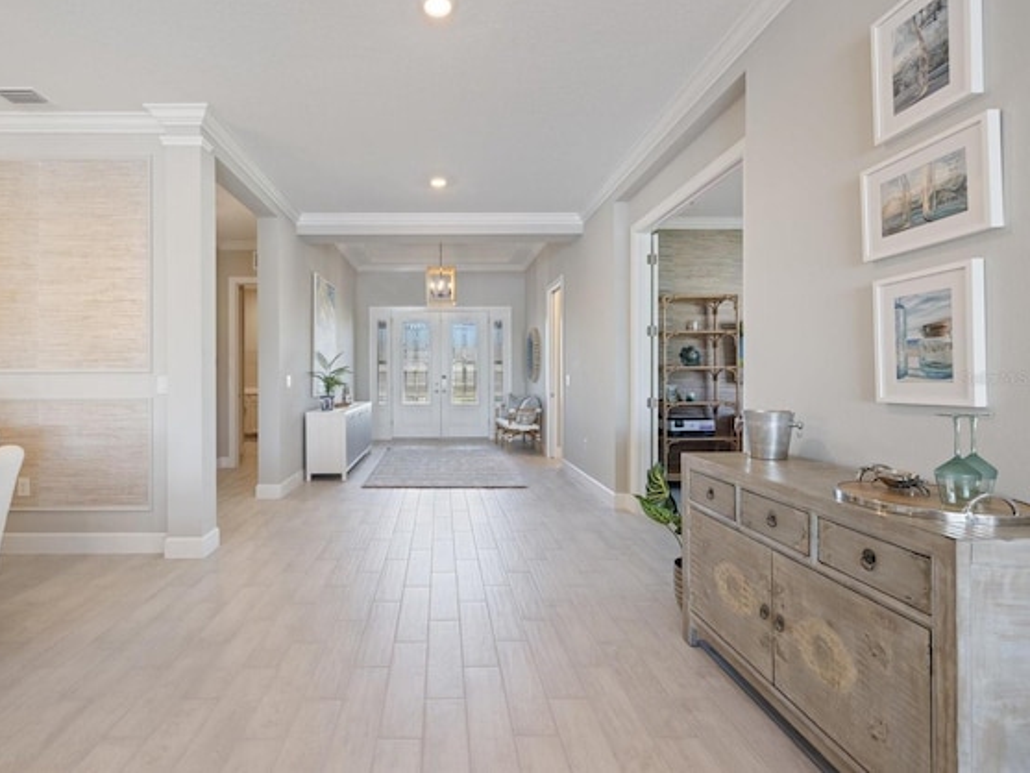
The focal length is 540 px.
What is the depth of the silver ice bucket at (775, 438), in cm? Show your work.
Edges: (742, 428), (802, 428)
Real size ≈ 23.1 cm
Size in pixels = 802 − 742 = 60 px
Distance from the camera = focal length × real size / size in pixels = 540 × 23.1 / 60 = 207.9 cm
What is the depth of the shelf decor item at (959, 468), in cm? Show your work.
Edges: (952, 415), (982, 495)
Real size ≈ 20.4 cm
Size in pixels = √((982 − 952)² + (495 − 415)²) = 85 px
Distance from the camera = focal length × real size / size in pixels = 540 × 20.4 / 85 = 129.6 cm
